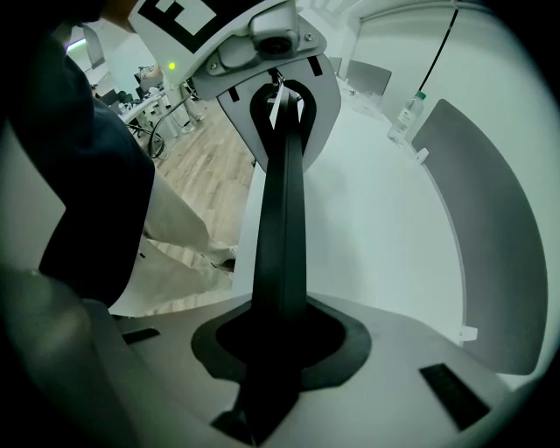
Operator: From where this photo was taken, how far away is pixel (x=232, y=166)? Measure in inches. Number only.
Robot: 54.3
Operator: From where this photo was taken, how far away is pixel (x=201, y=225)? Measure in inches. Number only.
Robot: 21.3
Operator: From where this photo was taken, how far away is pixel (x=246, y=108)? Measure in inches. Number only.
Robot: 3.6
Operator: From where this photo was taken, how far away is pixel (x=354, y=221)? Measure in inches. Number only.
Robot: 9.0
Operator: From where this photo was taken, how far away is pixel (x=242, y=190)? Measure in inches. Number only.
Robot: 49.7
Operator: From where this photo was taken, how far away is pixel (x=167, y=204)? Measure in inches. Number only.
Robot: 12.0
